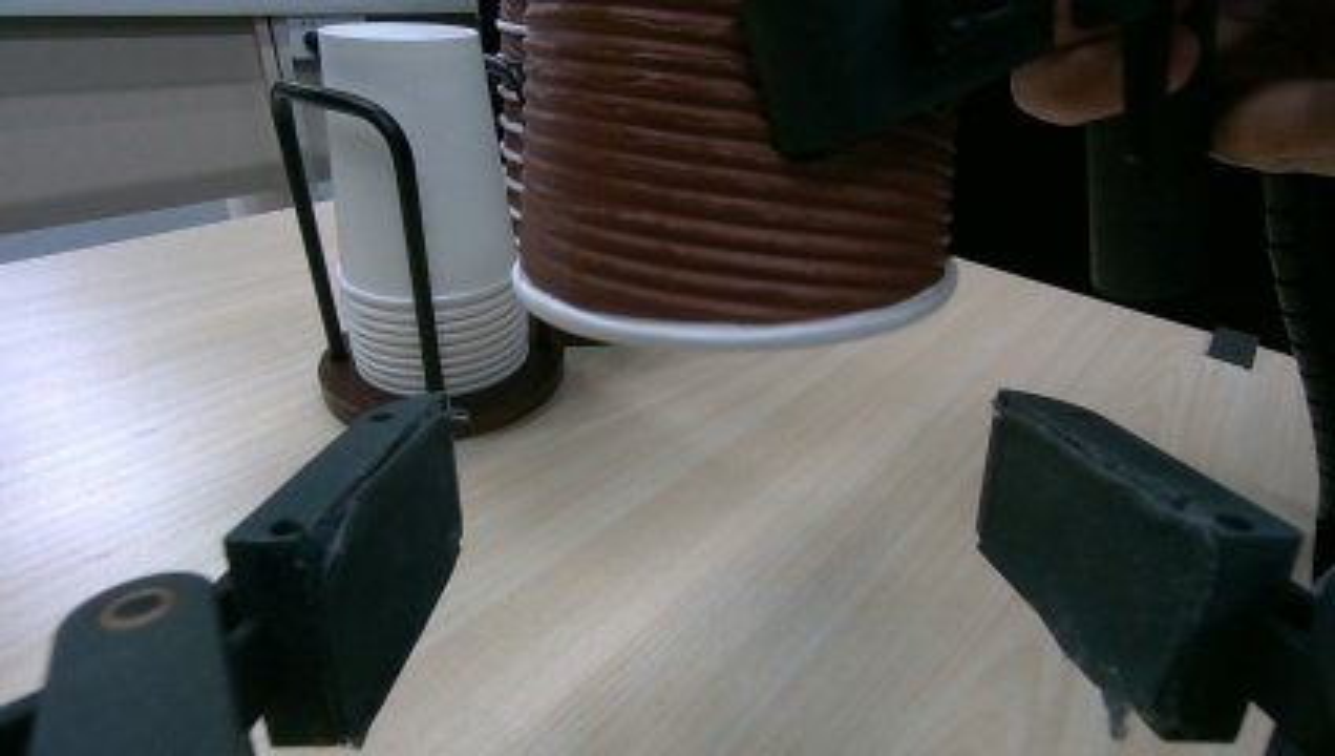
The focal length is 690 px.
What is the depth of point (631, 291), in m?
0.111
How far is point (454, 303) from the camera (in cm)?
26.1
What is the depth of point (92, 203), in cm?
125.4
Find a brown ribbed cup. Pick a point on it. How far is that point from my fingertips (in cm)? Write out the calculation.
Where the fingertips would meet: pixel (725, 423), depth ≈ 11.4 cm
Brown ribbed cup: pixel (687, 228), depth ≈ 10.6 cm
Ahead = object depth − fingertip depth = 10.6 − 11.4 = -0.8 cm
Right of the fingertips ≈ -0.6 cm
Down from the fingertips ≈ -3.1 cm
Total distance = √(ahead² + right² + down²) = √((-0.8)² + (-0.6)² + (-3.1)²) = 3.3 cm
